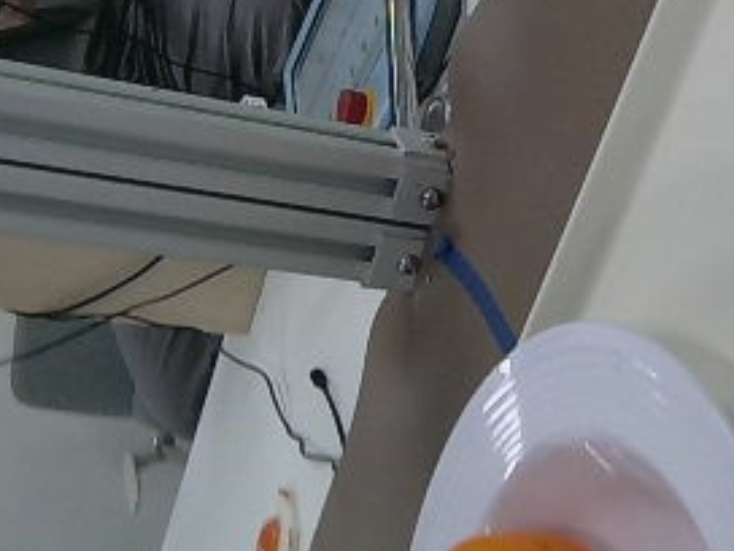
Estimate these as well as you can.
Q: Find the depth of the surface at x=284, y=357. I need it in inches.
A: 44.6 in
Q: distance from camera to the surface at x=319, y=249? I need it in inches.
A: 20.7 in
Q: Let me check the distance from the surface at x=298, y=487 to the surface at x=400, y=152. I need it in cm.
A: 54.8 cm
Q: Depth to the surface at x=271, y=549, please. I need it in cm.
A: 104.8 cm
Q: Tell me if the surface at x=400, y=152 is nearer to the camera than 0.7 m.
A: yes
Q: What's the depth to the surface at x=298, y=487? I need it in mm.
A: 1015 mm
